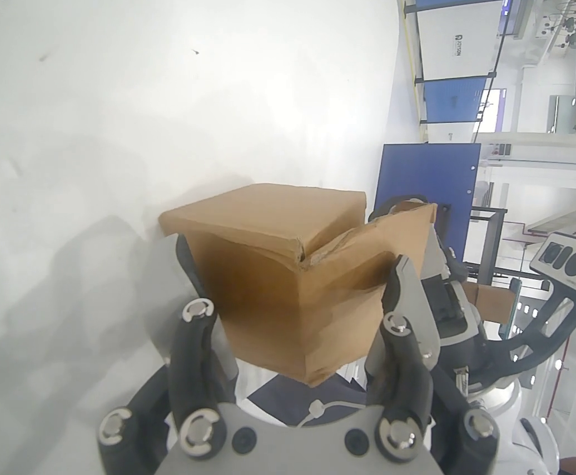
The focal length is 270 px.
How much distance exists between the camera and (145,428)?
0.073 meters

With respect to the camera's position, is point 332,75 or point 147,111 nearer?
point 147,111

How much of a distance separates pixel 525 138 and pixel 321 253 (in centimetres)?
598.1

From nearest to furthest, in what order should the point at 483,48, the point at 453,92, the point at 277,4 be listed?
the point at 277,4 → the point at 483,48 → the point at 453,92

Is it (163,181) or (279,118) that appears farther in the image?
(279,118)

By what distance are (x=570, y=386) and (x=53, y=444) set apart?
708.2 cm

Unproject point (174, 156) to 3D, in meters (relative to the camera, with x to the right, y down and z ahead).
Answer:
(-0.057, -0.041, 0.139)

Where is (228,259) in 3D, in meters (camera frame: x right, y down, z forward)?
(-0.025, 0.009, 0.114)

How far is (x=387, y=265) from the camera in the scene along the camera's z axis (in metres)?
0.128

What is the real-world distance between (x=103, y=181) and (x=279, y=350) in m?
0.102

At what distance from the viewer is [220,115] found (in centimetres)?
16.2

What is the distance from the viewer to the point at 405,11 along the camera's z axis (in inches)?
117.65

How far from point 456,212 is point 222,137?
518 millimetres

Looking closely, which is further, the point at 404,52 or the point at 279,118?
the point at 404,52

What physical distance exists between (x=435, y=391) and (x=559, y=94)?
694.3cm

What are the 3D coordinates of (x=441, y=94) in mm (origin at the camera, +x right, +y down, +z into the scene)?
(2332, -2180, 3990)

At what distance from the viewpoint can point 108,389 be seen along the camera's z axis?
11.9 centimetres

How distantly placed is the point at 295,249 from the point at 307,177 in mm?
181

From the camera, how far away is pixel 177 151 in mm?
140

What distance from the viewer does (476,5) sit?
8.578ft

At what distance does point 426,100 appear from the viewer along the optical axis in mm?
4202

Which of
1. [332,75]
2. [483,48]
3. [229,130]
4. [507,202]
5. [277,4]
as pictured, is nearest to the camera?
[229,130]

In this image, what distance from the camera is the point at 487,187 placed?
5.388 metres
